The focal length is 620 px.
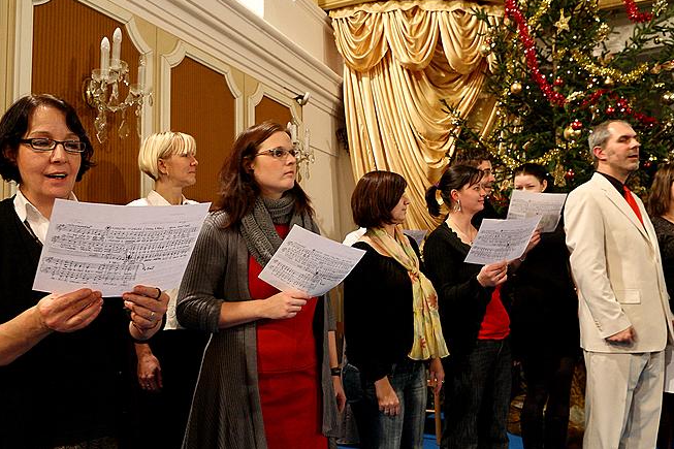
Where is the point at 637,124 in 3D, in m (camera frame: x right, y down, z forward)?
(2.18, -0.73, 4.58)

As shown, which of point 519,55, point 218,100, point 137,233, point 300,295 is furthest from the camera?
point 519,55

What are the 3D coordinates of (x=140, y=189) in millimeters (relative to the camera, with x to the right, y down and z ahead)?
(-948, -170, 2980)

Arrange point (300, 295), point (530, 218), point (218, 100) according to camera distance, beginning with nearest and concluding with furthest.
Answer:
point (300, 295), point (530, 218), point (218, 100)

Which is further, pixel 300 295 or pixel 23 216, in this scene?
pixel 300 295

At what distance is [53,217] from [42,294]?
30cm

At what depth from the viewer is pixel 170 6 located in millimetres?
3209

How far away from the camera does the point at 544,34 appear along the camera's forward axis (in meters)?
4.91

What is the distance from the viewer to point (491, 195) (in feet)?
15.4

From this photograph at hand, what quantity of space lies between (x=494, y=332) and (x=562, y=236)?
74 centimetres

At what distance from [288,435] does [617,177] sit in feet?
6.56

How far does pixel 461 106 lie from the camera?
5.33 m

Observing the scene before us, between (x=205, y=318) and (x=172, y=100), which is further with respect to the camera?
(x=172, y=100)

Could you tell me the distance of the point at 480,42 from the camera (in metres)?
5.22

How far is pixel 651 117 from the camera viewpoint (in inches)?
186

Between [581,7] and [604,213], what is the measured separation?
2.73 m

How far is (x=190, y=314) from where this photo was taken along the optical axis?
171 cm

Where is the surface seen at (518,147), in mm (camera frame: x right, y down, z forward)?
(1383, -589, 4783)

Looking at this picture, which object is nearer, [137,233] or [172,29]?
[137,233]

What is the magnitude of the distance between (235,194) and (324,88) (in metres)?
3.61

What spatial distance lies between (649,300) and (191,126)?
2415mm

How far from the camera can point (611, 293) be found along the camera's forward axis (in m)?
2.60

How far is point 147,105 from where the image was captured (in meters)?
3.02
